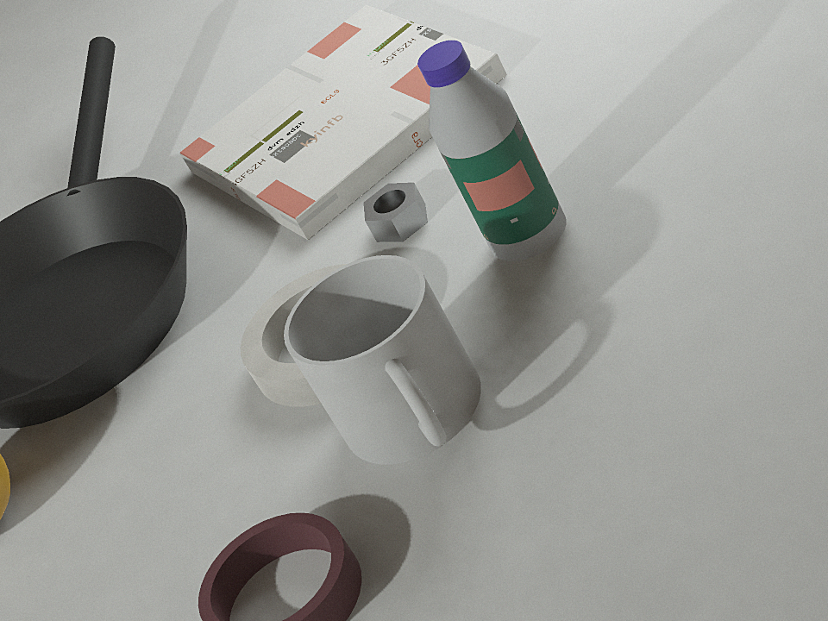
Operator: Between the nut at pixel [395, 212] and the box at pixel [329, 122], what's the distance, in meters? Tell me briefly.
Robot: Straight line: 0.15 meters.
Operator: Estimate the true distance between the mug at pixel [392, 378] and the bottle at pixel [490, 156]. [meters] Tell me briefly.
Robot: Straight line: 0.18 meters.
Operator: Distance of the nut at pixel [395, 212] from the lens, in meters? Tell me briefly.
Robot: Approximately 1.27 meters.
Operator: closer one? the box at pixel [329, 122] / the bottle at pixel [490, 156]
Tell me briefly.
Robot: The bottle, it seems.
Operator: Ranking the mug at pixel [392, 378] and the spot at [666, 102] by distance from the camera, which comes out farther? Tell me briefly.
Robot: Probably the spot at [666, 102].
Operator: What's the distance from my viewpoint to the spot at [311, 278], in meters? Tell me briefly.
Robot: Roughly 1.25 meters from the viewpoint.
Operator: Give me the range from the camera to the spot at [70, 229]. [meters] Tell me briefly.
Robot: 1.44 meters, roughly.
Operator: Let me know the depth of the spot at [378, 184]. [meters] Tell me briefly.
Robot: Estimated at 1.35 meters.
